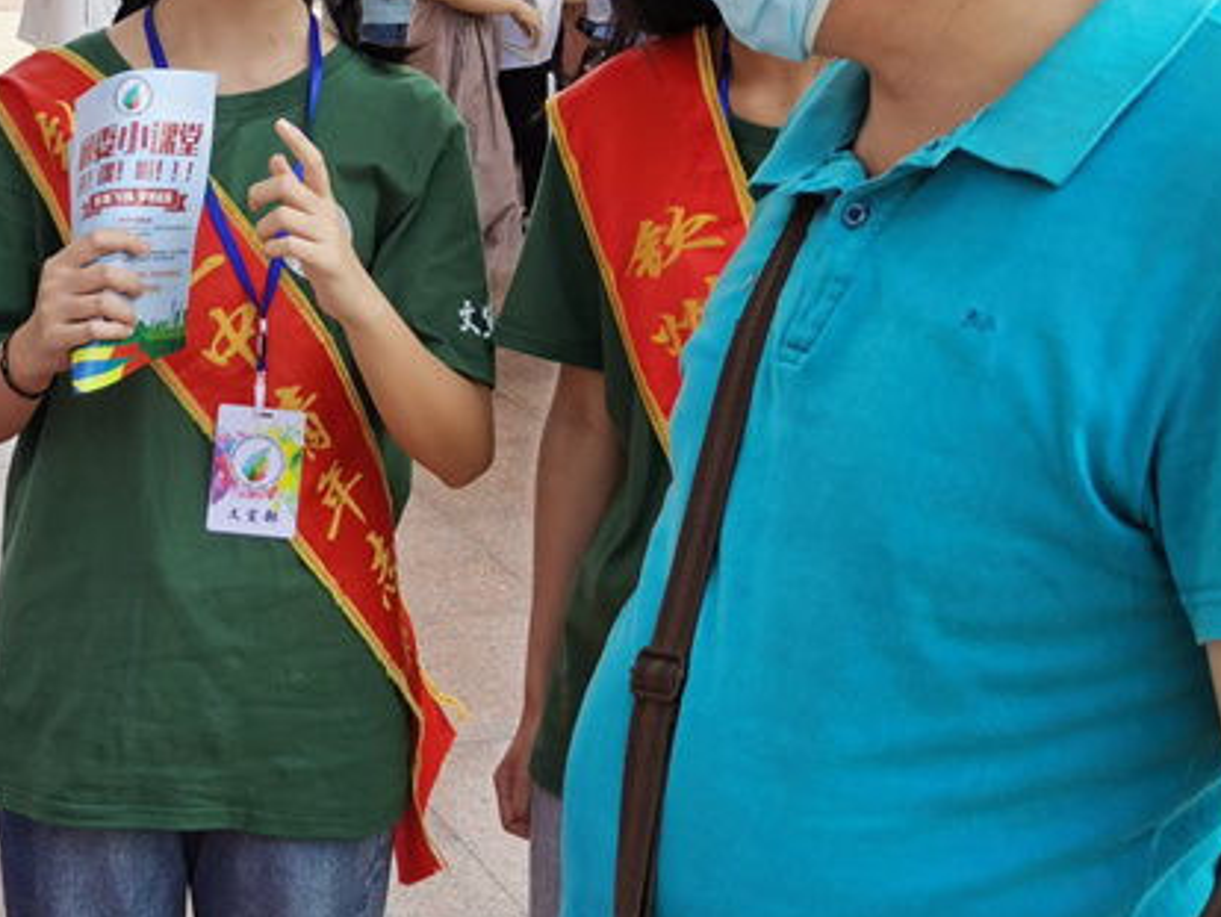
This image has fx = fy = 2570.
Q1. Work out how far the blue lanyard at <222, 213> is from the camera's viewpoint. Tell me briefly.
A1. Along the camera's viewing axis, the blue lanyard at <222, 213> is 2.30 m out.

